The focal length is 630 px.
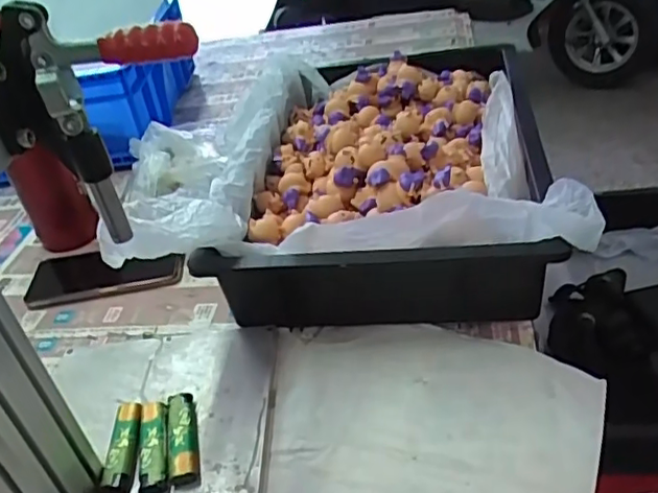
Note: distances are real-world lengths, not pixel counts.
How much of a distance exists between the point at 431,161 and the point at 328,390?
0.231 meters

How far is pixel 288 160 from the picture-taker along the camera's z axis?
699 mm

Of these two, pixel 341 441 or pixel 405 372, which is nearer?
pixel 341 441

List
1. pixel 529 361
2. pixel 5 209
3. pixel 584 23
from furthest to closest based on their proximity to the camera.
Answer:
pixel 584 23 > pixel 5 209 > pixel 529 361

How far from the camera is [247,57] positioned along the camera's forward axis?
3.931ft

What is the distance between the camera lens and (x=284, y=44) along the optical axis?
126.0 cm

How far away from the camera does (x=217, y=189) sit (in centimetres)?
58.6

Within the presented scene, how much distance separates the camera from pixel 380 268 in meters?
0.504

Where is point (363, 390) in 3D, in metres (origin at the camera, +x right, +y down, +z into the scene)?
(0.028, 0.116, 0.512)

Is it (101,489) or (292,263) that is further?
(292,263)

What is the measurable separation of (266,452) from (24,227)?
0.508 m

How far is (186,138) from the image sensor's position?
0.794m

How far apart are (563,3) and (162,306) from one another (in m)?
1.970

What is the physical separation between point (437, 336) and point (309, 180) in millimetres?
237

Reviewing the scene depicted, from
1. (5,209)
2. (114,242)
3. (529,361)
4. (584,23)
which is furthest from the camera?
(584,23)

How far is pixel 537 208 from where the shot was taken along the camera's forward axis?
1.539 ft

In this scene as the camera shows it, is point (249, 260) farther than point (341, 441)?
Yes

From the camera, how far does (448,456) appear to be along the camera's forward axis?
44.9cm

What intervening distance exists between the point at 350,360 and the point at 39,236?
443mm

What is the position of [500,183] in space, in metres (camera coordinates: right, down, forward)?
(0.148, -0.055, 0.546)

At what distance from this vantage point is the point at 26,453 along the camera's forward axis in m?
0.383

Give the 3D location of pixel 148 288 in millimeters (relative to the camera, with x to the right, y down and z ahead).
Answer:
(-190, 45, 666)

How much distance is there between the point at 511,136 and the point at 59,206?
1.599 feet
